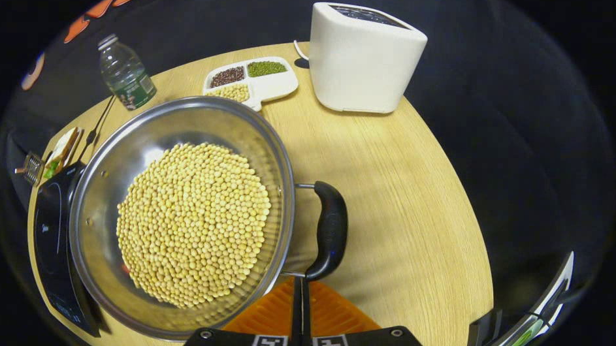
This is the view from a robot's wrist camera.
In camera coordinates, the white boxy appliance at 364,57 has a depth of 19 cm.
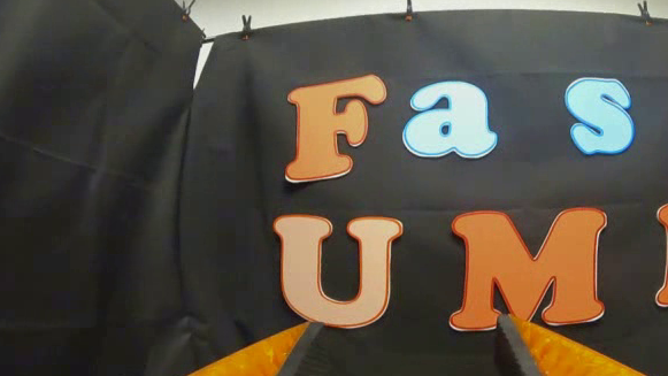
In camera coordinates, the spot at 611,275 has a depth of 55 cm.
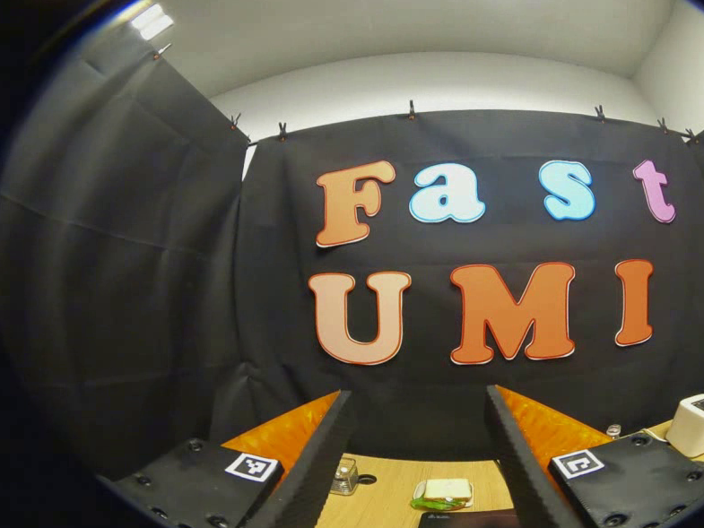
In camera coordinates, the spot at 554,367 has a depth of 53 cm.
